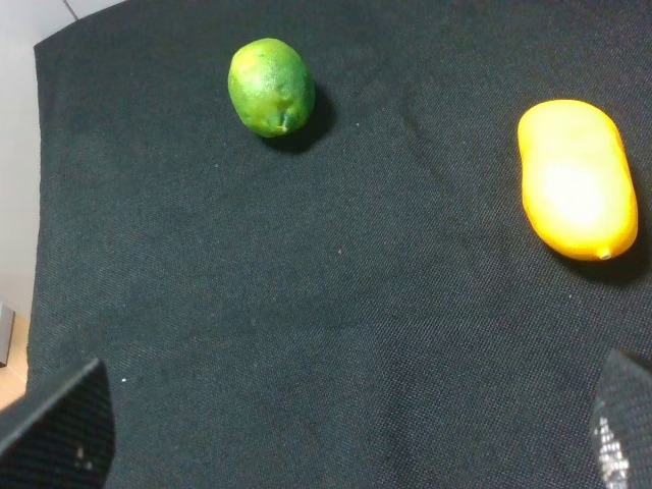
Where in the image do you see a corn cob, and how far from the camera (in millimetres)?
Corn cob not found
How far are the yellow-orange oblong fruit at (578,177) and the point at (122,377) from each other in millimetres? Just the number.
246
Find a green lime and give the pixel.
(270,87)
